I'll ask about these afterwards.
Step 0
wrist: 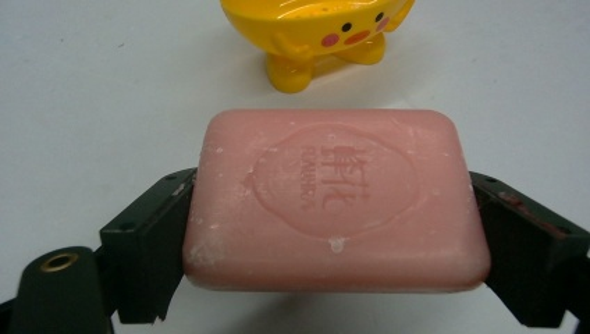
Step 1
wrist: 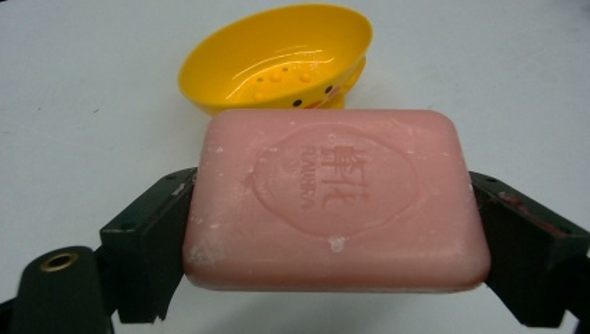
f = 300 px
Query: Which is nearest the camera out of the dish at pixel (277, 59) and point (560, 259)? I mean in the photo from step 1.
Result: Going with point (560, 259).
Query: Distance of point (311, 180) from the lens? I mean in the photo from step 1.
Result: Close to 7.9 cm.
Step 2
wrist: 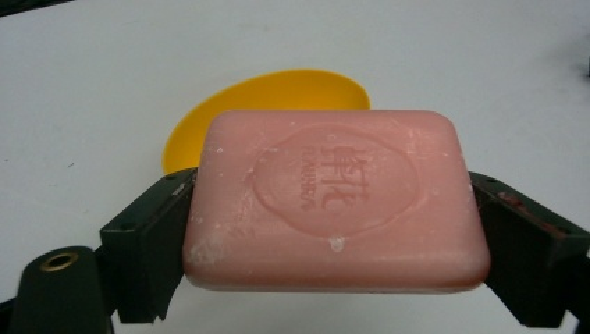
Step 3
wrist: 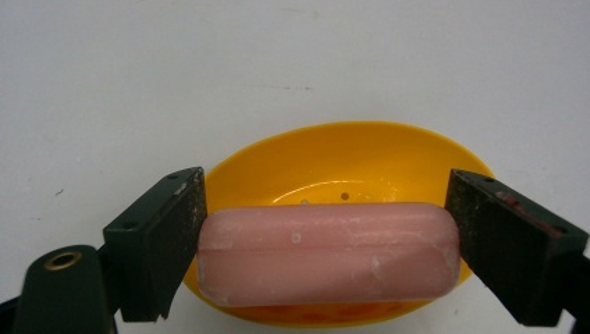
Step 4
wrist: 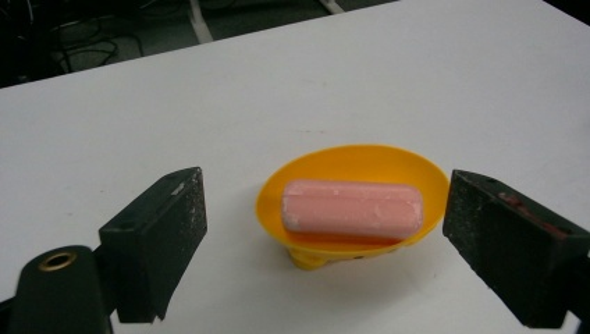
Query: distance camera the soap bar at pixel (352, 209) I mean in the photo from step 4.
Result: Approximately 15.9 cm.
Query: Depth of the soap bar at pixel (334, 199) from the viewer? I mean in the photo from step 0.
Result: Roughly 7.6 cm.
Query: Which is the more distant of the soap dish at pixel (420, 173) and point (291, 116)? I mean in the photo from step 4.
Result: My answer is point (291, 116).
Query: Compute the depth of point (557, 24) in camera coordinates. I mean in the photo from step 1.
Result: That's 28.9 cm.
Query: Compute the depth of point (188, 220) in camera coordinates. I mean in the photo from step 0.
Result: 7.8 cm from the camera.
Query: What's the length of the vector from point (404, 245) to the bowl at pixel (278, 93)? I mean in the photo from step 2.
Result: The distance is about 14.1 cm.
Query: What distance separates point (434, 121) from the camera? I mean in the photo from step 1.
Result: That's 8.9 cm.
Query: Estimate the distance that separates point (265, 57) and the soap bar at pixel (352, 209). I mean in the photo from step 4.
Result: The distance is about 25.6 cm.
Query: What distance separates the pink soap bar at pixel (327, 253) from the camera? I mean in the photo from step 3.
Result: Close to 7.3 cm.
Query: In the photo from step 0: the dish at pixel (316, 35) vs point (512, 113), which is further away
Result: I'd go with point (512, 113).
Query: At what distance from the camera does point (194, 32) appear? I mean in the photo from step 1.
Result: That's 27.7 cm.
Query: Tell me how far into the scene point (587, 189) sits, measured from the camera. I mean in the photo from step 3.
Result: 18.2 cm, roughly.
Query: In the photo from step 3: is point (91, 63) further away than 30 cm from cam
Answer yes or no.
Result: no
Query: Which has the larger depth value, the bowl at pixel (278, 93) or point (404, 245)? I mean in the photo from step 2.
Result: The bowl at pixel (278, 93) is further.
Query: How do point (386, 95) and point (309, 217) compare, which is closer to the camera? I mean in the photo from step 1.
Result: Closer: point (309, 217)
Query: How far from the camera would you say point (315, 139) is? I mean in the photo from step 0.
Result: Depth: 8.5 cm.
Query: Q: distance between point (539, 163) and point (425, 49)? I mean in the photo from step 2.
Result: It's about 14.8 cm.
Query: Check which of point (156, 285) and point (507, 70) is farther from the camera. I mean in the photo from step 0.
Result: Point (507, 70) is the more distant one.
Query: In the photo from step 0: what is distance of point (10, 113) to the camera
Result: Maybe 18.5 cm.
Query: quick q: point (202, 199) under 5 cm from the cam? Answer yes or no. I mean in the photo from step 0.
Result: no
